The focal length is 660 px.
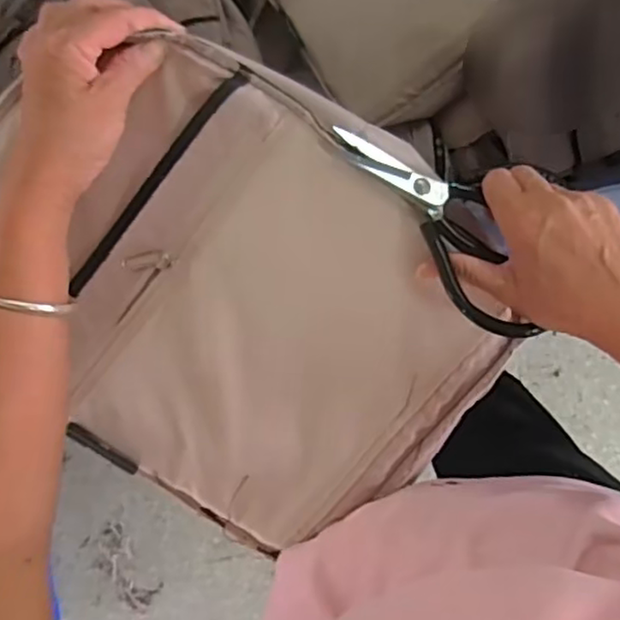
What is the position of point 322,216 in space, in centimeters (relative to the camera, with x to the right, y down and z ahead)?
(0.9, -6.5, 44.4)

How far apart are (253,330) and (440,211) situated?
0.154m

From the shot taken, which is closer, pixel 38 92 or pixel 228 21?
pixel 38 92

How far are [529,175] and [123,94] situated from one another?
25.8cm

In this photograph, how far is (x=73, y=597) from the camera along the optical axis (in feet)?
4.352

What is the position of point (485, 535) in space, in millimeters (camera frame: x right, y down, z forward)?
(103, 131, 391)

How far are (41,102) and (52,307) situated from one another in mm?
119

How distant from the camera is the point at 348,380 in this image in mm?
475

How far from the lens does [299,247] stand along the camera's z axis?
452mm

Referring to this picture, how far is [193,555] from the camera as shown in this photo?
4.337 ft

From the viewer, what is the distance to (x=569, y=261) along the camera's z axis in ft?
1.236

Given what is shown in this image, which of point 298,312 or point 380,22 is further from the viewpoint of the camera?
point 380,22

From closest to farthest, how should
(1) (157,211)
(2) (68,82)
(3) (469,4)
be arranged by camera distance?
(2) (68,82) → (1) (157,211) → (3) (469,4)

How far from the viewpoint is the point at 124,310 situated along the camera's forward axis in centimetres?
46.4

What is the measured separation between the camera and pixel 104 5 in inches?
16.01

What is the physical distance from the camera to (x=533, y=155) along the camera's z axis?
0.890m

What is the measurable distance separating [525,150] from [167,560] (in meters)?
1.007

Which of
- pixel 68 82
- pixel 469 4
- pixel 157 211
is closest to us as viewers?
pixel 68 82

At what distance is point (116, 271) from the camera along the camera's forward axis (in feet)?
1.504

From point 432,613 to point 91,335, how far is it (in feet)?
0.957

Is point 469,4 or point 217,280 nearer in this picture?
point 217,280

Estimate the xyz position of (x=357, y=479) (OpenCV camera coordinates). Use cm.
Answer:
(3.6, 12.4, 49.3)

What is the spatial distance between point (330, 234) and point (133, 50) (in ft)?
0.566
